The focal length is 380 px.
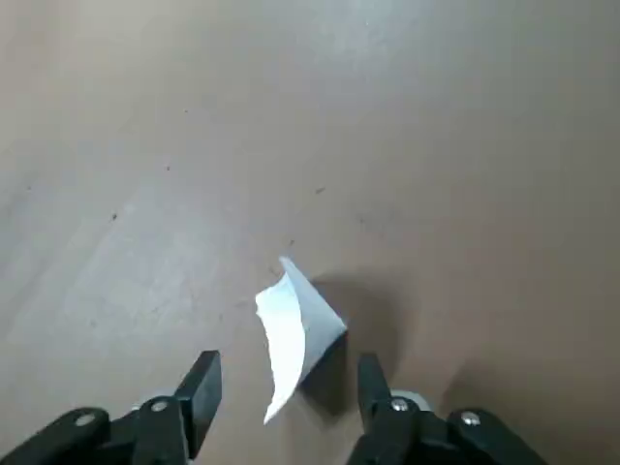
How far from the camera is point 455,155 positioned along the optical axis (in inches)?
7.82

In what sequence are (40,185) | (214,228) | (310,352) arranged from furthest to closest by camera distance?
(40,185) > (214,228) > (310,352)

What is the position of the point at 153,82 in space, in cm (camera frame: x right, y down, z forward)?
(-12.9, -12.3, 30.4)

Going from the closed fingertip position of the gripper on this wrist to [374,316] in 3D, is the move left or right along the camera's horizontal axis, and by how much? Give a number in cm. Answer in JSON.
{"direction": "right", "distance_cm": 4.1}

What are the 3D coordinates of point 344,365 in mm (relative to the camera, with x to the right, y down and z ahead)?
(17, 67, 192)

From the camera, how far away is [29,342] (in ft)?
0.914

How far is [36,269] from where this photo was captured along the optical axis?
0.297 m

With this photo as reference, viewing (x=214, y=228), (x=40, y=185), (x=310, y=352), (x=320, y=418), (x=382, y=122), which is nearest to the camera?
(x=310, y=352)

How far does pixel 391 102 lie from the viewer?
0.221 meters

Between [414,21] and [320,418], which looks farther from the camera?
[414,21]

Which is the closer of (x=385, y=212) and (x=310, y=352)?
(x=310, y=352)

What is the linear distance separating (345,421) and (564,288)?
12.0 cm

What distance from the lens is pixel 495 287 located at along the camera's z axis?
176mm

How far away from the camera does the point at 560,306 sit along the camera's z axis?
6.47 inches

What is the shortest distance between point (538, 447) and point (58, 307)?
0.310 metres

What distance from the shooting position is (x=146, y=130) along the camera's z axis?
0.292 metres

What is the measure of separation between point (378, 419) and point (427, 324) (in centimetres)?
9.4

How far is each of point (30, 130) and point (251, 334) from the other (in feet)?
1.018

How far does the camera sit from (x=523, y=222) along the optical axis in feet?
0.585

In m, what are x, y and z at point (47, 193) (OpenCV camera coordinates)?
(-0.224, -0.035, 0.317)

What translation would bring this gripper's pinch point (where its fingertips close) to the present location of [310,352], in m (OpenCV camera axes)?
(0.008, -0.002, 0.013)

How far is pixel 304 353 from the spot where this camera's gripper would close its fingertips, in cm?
1.0

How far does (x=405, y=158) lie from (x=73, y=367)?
260 millimetres

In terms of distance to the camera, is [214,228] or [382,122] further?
[214,228]

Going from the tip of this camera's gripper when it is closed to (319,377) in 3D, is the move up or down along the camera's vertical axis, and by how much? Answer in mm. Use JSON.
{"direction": "down", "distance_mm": 20}

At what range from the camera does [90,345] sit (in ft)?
0.842
